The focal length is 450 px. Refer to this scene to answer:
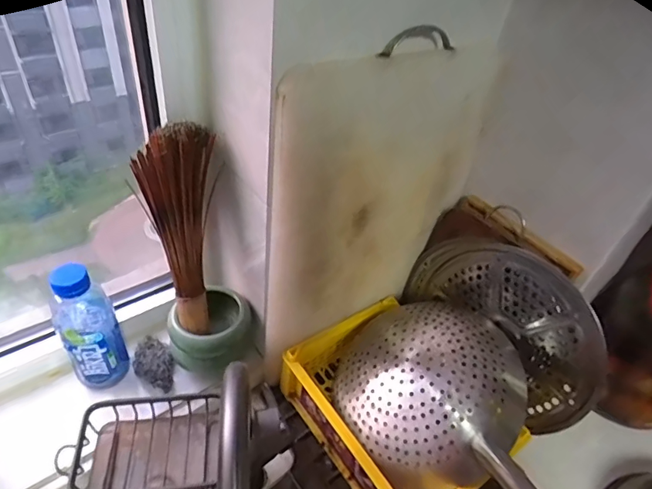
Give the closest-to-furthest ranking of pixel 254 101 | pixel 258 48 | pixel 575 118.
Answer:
1. pixel 258 48
2. pixel 254 101
3. pixel 575 118

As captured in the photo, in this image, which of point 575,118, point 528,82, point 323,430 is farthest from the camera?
point 323,430

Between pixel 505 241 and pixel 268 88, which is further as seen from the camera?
pixel 505 241

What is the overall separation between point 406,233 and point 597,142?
0.284 meters

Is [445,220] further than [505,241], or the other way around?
[445,220]

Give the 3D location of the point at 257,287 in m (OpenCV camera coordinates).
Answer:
(-0.096, 0.060, 0.635)

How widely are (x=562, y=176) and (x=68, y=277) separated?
26.42 inches

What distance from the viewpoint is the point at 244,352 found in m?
0.692

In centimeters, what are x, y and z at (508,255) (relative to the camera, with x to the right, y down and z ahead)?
(25.3, 1.6, 62.2)

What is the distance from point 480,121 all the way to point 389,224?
0.192m

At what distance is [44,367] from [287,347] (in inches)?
13.60

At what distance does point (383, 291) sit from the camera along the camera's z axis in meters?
0.739

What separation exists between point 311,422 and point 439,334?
0.237m

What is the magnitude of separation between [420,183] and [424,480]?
385mm

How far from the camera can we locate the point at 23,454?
1.912 feet

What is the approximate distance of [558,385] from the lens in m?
0.616

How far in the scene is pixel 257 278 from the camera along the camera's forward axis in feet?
2.045

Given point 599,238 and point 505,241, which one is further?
point 599,238

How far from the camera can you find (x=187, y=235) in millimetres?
562

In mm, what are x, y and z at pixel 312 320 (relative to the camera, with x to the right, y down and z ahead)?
(-20, 111, 659)

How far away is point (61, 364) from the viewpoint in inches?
25.61

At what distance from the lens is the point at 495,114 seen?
0.723m

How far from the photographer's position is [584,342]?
0.577 meters
